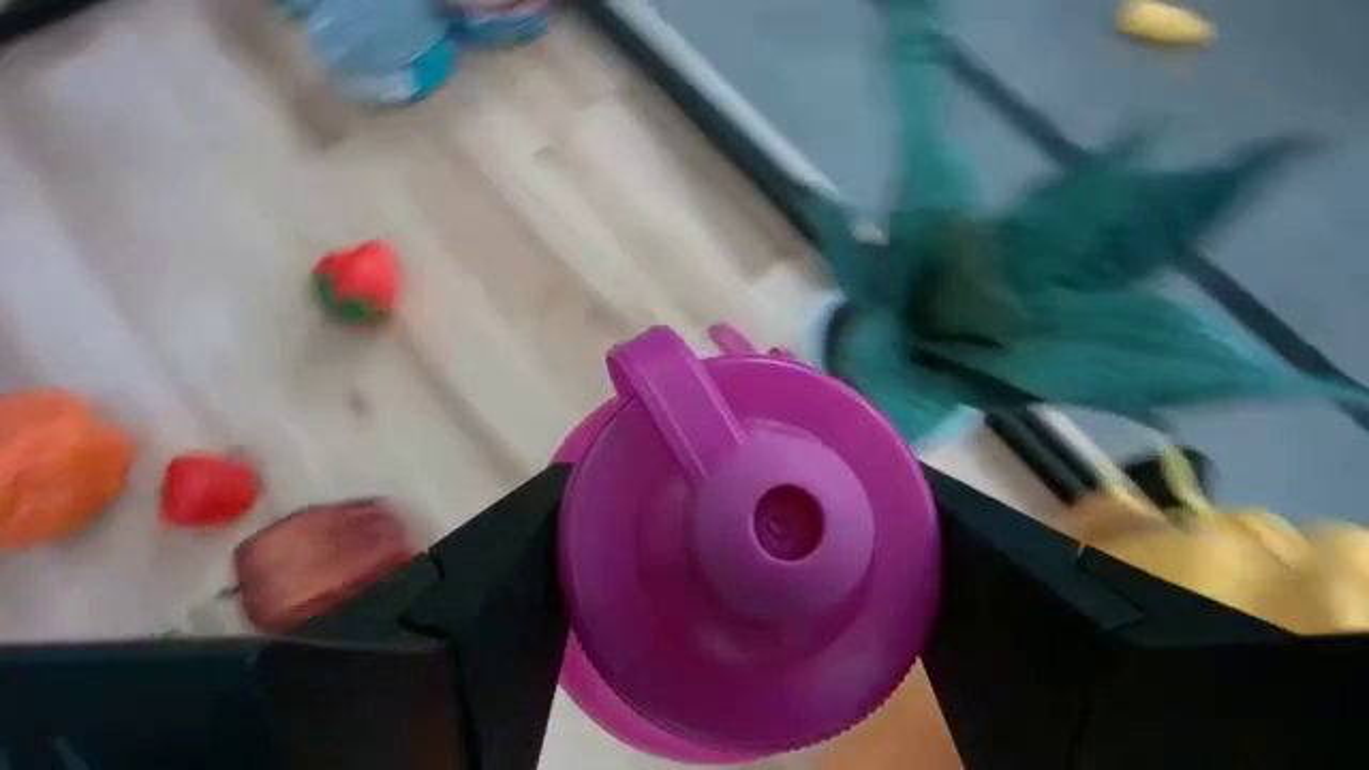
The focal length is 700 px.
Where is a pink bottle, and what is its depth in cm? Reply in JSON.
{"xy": [754, 546], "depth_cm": 7.5}
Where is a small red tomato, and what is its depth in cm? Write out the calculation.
Position in the image: (210, 484)
Endpoints: (210, 454), (210, 525)
Span in the image = 525 − 454 = 71 px
True span ≈ 3.6 cm
Depth = focal length × true span / span in the image = 700 × 3.6 / 71 = 35.5 cm
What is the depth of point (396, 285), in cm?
40.1
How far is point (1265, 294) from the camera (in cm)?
143.2
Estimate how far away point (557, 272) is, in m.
0.434
